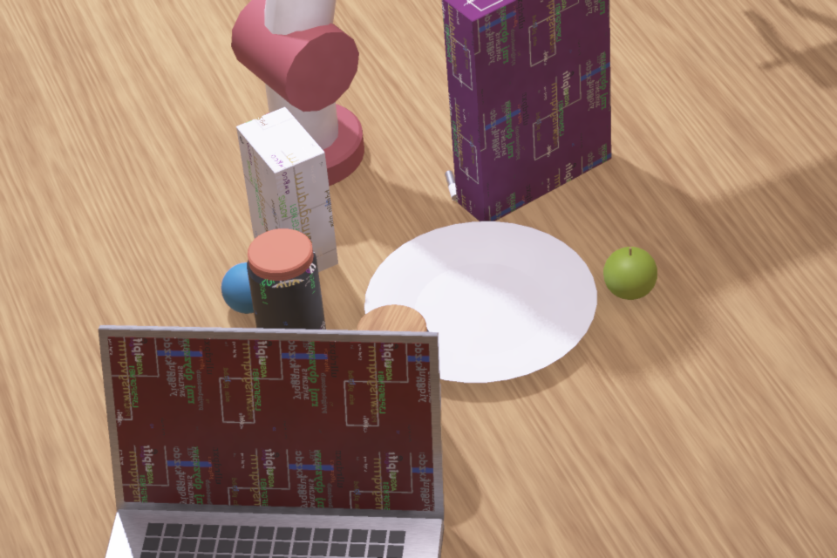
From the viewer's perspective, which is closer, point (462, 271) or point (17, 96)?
point (462, 271)

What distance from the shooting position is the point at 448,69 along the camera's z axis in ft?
8.192

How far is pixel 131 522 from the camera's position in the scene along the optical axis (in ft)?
7.519

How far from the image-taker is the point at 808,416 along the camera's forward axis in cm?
235.2

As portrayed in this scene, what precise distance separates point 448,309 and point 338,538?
13.79 inches

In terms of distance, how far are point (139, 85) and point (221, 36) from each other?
0.442 feet

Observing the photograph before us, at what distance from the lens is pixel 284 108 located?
99.09 inches

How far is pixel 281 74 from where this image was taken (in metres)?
2.548

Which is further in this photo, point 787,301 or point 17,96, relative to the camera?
point 17,96

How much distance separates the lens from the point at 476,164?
2.546 meters

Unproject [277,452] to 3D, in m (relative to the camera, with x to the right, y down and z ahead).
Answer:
(-0.141, 0.174, 2.256)

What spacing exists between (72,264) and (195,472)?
424 millimetres

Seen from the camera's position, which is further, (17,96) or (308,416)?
(17,96)

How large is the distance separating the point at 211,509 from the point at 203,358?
172 mm

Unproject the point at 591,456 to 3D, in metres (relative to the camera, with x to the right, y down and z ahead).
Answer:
(0.179, 0.183, 2.332)

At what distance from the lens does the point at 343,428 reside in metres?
2.236

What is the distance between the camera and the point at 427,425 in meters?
2.224
